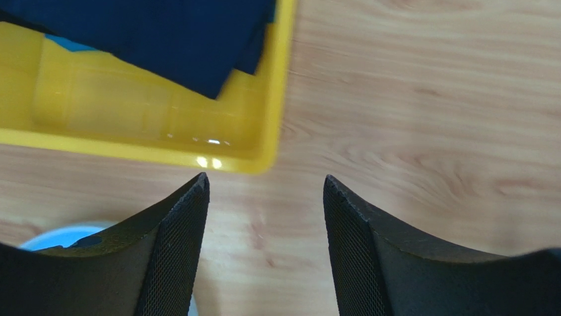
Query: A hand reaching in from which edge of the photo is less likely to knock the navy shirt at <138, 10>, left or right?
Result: right
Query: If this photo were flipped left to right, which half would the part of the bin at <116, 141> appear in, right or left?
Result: right
